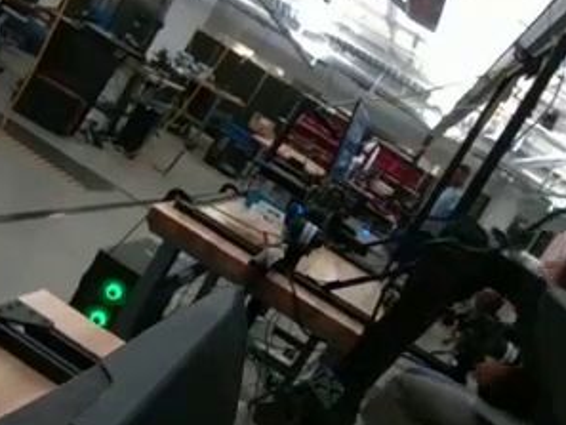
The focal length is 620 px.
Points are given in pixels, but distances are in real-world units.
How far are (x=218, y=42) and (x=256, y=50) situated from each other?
337 millimetres

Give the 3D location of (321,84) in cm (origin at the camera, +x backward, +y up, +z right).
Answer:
(-534.4, 110.5, 33.8)

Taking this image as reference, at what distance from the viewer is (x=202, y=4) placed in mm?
5451

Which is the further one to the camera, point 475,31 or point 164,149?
point 164,149

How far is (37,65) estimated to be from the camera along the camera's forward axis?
5237 millimetres

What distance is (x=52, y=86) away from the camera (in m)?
5.301

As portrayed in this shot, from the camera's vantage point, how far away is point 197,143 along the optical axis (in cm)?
566.1

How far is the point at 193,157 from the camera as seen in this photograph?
5.705m

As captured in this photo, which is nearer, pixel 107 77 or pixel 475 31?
pixel 475 31

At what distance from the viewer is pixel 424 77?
506.3 centimetres

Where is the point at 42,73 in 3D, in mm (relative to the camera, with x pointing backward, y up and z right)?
(-5268, 1144, -1959)

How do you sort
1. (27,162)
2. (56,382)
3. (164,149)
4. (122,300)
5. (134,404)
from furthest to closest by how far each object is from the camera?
1. (164,149)
2. (27,162)
3. (122,300)
4. (56,382)
5. (134,404)

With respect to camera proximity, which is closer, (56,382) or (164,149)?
(56,382)

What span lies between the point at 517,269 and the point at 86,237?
3.546 m

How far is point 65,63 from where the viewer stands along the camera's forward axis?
531.3cm

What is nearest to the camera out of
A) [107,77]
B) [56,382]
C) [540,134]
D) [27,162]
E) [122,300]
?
[56,382]

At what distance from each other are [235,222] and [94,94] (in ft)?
12.352

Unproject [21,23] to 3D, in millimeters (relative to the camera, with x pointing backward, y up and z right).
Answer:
(-5437, 1598, -2195)

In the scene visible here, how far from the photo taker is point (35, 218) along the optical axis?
367.8 cm

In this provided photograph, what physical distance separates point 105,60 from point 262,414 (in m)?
5.100

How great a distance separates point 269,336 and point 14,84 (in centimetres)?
386.3

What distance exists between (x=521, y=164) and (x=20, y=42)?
4.374 m

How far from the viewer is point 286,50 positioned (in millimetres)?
5385
